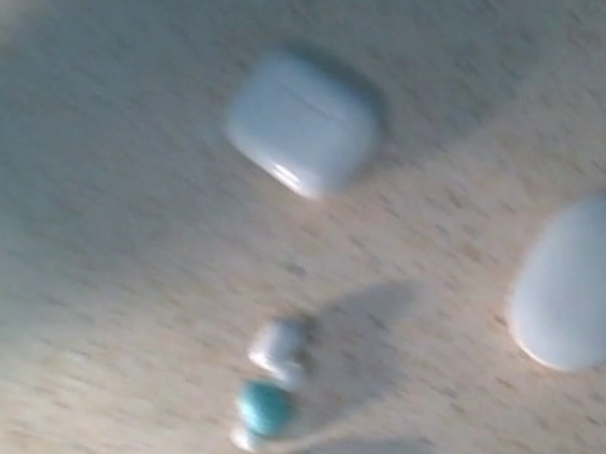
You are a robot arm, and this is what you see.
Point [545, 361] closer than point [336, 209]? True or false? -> true
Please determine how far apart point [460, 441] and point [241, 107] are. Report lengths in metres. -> 0.153 m
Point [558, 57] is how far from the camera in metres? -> 0.279 m
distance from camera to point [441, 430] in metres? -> 0.260 m
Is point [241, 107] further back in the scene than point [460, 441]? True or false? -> true
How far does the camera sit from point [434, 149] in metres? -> 0.286 m
